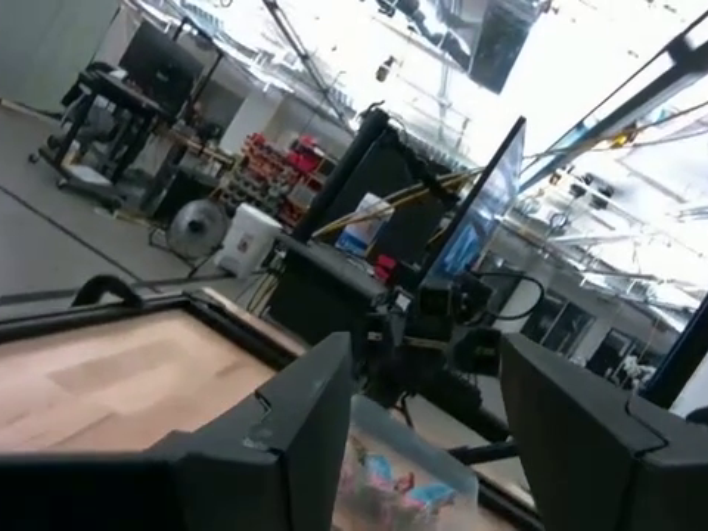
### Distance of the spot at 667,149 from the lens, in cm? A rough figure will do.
About 384 centimetres.

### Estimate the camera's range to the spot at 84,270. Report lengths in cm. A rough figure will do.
It's 244 centimetres away.

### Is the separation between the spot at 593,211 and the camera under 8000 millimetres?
yes

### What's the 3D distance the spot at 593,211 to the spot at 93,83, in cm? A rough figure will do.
The distance is about 438 centimetres.

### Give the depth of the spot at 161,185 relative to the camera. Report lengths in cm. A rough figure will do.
Roughly 400 centimetres from the viewpoint.

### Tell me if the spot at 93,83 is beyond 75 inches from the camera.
yes

